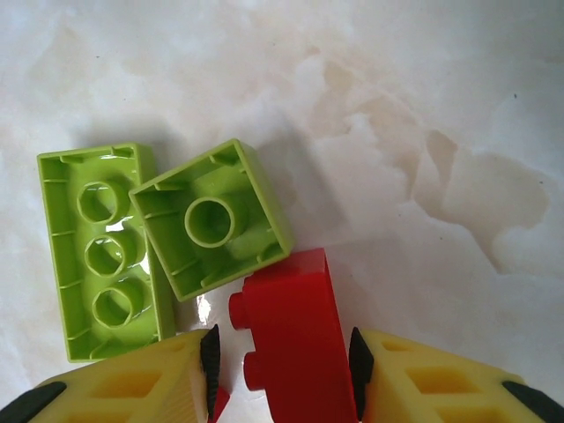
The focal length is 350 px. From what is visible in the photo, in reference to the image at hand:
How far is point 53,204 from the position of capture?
103 mm

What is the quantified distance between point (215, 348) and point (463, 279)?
2.94 inches

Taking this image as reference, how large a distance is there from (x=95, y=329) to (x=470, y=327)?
11.7 cm

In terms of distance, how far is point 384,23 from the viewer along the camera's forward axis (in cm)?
9.9

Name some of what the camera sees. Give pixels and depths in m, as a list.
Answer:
- counter (423, 106): 0.100 m

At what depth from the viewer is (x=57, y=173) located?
10.4 centimetres

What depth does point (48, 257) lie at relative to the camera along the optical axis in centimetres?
11.9

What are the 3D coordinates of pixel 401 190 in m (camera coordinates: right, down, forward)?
(0.035, -0.007, 0.103)

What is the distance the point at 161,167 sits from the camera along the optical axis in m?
0.111

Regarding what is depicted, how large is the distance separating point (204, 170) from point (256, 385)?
0.058 m

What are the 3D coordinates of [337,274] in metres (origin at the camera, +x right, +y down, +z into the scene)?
(0.017, 0.018, 0.107)

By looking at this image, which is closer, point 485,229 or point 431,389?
point 431,389

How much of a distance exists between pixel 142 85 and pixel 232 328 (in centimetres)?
8.3

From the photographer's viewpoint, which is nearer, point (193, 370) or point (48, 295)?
point (193, 370)

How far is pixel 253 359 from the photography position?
86mm

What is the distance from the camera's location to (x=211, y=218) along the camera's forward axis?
98mm

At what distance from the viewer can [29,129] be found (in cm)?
11.5
